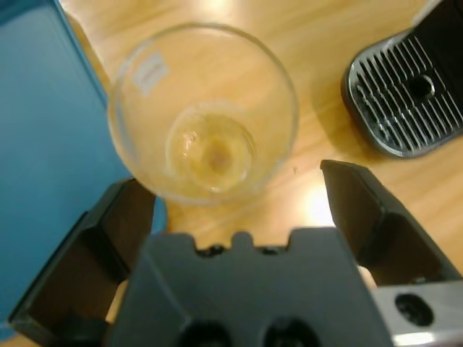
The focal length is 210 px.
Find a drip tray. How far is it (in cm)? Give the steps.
Position in the image: (398, 97)
Edge pixels: (369, 47), (430, 150)
Size in pixels = sqrt((430 - 369)^2 + (150 - 47)^2) = 120 px
Actual size ≈ 8.5 cm
Depth = focal length * actual size / size in pixels = 210 * 8.5 / 120 = 14.9 cm
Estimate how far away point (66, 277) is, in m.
0.062
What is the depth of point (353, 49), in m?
0.178
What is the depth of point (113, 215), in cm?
7.9
